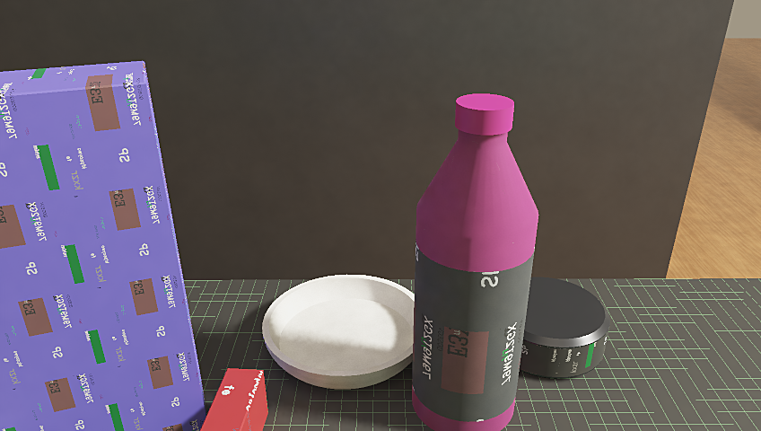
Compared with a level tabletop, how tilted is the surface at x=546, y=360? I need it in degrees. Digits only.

90

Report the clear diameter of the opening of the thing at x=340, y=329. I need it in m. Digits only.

0.11

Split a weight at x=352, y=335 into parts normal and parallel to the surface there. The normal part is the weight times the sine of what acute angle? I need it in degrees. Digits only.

90

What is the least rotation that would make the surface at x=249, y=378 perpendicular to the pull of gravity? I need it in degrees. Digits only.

0

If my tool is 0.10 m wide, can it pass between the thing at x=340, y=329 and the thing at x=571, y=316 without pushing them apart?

No

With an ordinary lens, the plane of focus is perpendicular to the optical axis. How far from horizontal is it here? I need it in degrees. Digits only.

63

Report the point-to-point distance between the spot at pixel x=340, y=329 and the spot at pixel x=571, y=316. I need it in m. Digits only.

0.17

